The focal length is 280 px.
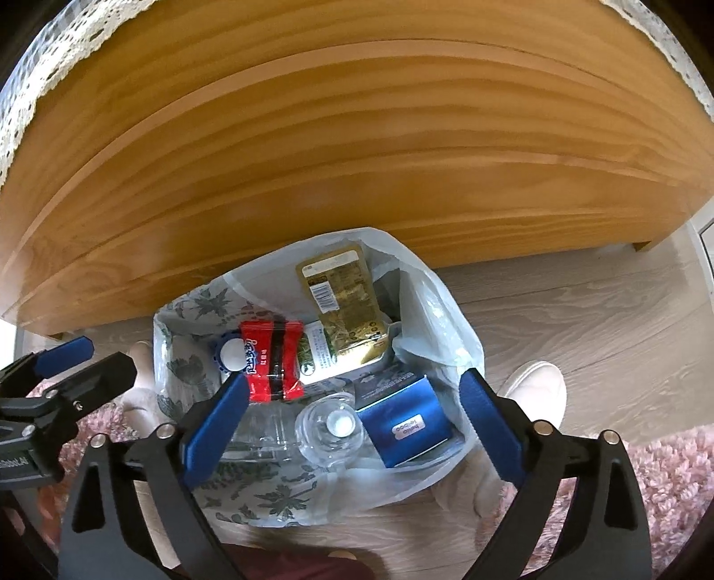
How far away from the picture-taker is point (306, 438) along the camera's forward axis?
0.269 metres

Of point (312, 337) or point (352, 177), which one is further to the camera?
point (312, 337)

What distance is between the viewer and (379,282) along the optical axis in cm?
25.9

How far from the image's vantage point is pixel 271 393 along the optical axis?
0.260 metres

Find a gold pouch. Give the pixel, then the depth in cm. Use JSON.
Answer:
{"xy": [346, 303], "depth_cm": 25.4}

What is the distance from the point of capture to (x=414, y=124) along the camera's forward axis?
0.422 ft

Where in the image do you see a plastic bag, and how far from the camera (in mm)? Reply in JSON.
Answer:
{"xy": [428, 312], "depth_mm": 192}

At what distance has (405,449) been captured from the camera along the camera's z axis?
18.3cm

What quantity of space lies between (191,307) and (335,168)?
0.178 m

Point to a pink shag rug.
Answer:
(669, 482)

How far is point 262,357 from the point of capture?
269 millimetres

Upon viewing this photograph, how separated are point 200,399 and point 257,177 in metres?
0.233

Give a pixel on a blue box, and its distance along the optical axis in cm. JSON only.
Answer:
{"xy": [408, 424], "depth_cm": 18.6}

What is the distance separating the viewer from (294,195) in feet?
0.579

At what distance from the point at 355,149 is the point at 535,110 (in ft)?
0.381

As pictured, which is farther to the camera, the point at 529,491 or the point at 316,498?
the point at 316,498

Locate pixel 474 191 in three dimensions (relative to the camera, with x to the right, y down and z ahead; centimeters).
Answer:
(9.4, -8.2, 19.1)

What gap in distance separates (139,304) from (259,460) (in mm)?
277

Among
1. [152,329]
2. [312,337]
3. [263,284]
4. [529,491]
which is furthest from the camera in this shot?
[152,329]

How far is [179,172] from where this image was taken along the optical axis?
13.2 cm

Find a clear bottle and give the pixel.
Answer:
(325, 430)

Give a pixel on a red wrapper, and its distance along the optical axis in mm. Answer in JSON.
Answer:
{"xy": [272, 363], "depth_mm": 266}

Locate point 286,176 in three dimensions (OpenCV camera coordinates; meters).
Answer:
(-0.043, -0.075, 0.157)
